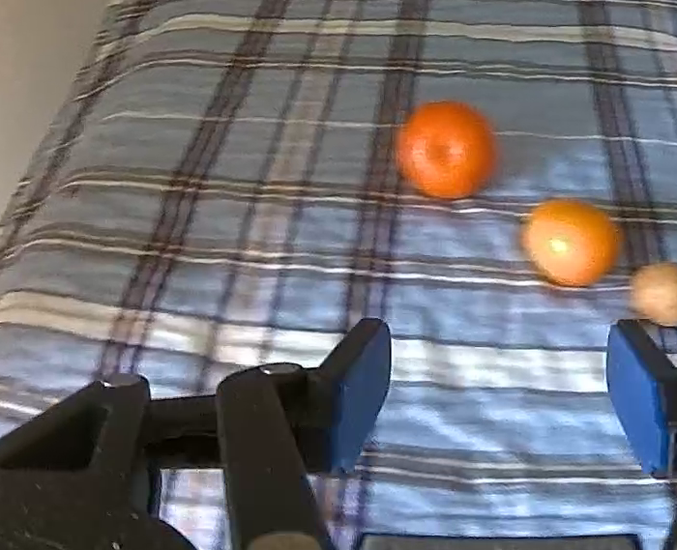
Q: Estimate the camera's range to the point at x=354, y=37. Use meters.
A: approx. 0.383 m
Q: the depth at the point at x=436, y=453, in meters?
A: approx. 0.218 m
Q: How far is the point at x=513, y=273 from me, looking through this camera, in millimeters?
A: approx. 261 mm
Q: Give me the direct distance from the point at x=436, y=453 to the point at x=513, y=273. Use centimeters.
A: approx. 7.9 cm
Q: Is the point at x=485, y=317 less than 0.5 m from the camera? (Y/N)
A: Y
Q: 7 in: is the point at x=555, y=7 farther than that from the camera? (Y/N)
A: Y
